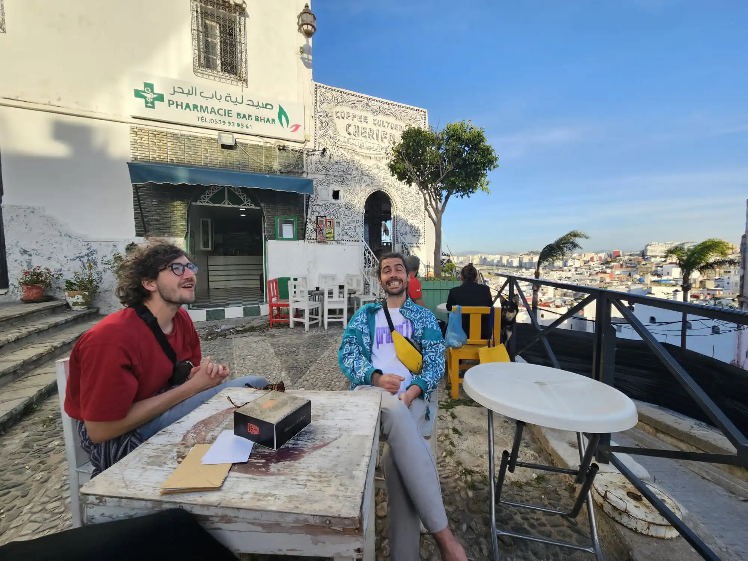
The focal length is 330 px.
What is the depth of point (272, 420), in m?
1.142
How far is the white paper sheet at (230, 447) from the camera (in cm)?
110.1
